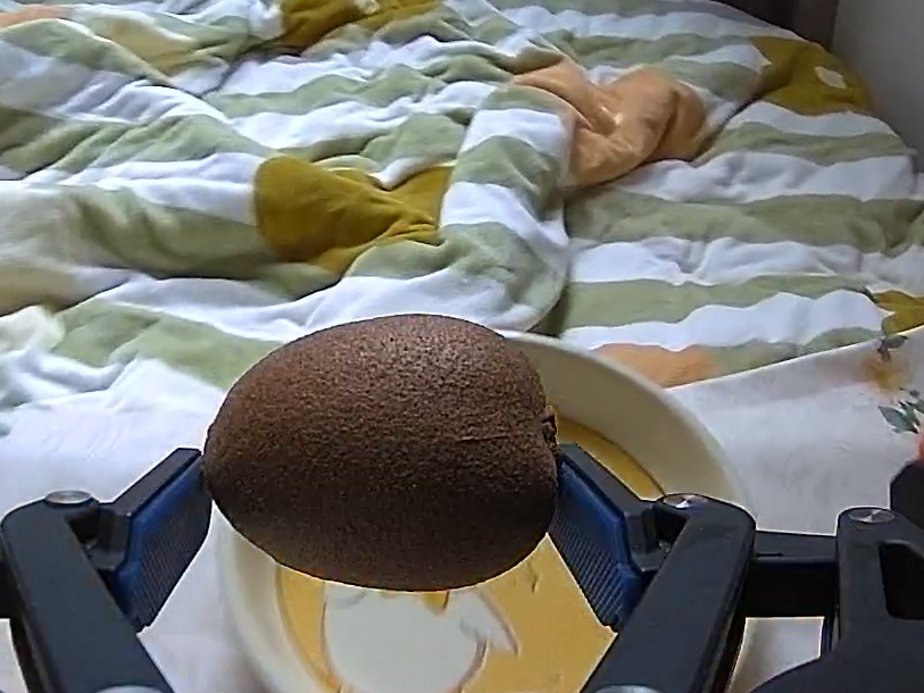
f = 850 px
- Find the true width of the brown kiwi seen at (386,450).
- 5.4 cm
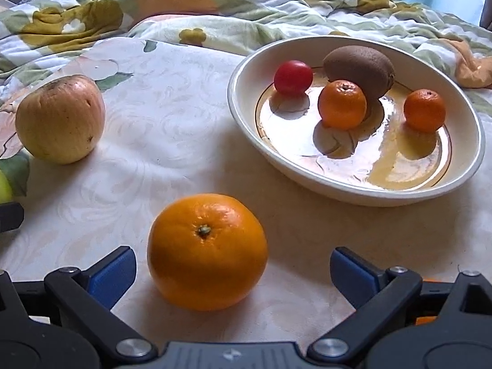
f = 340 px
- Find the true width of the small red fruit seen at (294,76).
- 3.0 cm
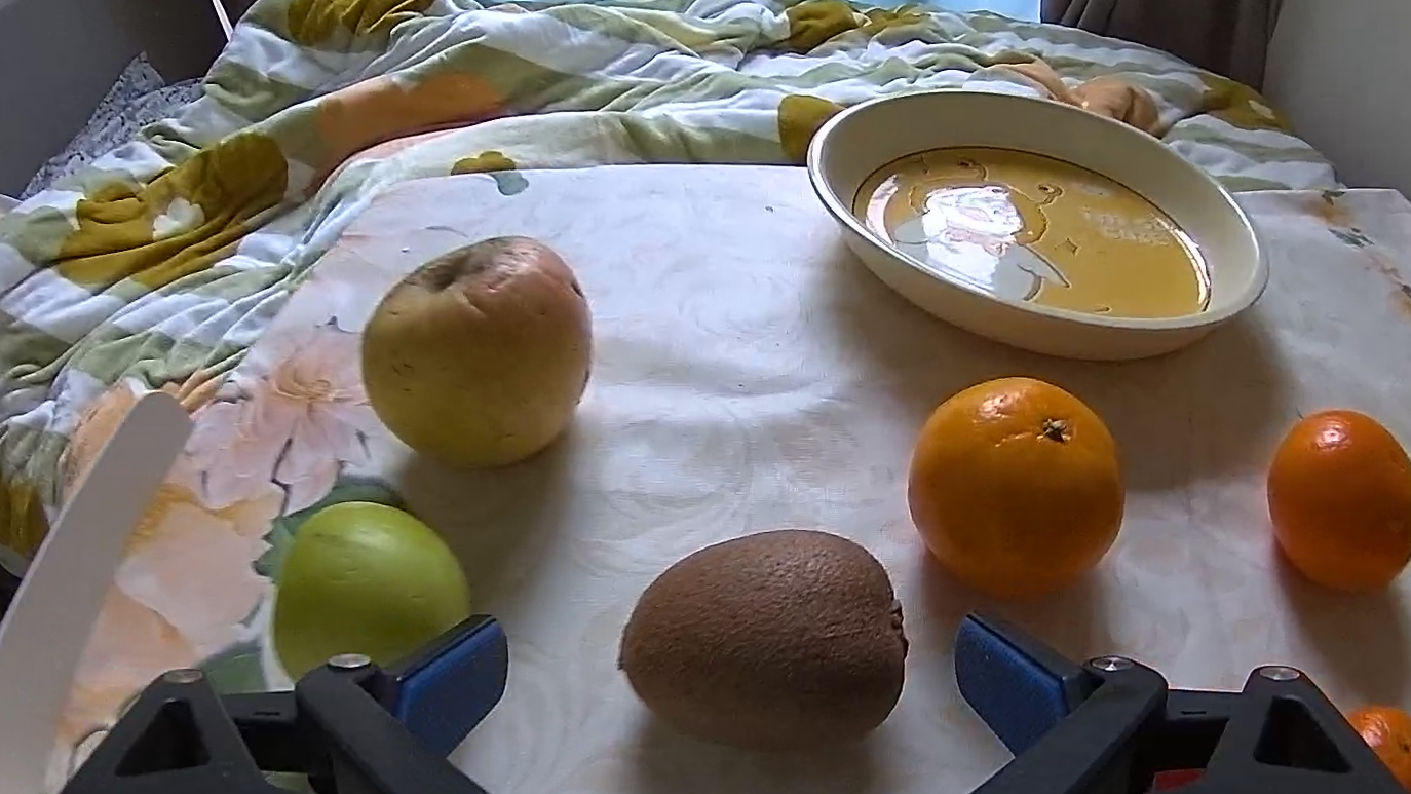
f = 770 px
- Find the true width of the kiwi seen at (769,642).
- 6.0 cm
